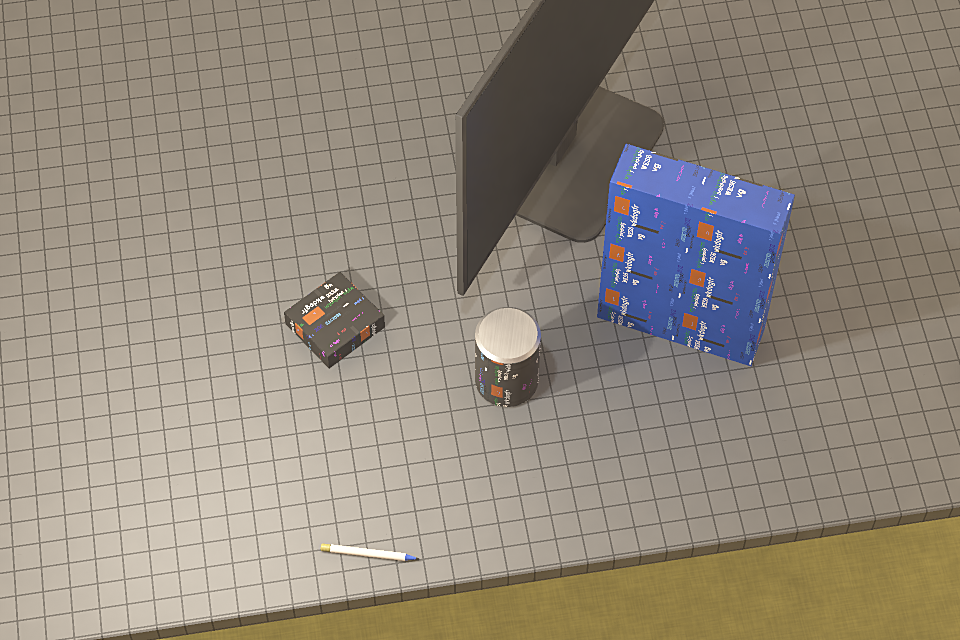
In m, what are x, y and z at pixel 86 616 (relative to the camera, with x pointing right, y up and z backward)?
(-0.431, -0.325, -2.367)

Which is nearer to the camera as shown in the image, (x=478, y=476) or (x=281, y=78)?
(x=478, y=476)

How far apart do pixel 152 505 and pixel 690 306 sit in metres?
0.65

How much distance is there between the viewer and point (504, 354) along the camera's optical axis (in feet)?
7.91

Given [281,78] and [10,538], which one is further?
[281,78]

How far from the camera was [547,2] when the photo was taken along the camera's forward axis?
7.527 feet

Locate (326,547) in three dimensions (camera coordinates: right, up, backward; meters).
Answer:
(-0.170, -0.253, -2.401)

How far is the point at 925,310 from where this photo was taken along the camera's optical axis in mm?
2571

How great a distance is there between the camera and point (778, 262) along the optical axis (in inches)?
94.72

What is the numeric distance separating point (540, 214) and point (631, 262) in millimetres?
223

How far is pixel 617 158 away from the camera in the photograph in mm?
2671

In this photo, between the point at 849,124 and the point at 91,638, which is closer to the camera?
the point at 91,638

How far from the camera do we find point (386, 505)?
7.995 feet

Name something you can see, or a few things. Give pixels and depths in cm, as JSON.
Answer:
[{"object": "pen", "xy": [366, 552], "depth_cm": 239.8}]

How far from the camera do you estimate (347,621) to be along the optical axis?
10.287 feet

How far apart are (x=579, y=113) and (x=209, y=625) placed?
760 mm

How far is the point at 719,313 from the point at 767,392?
0.403 feet

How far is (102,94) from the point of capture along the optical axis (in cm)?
273.1
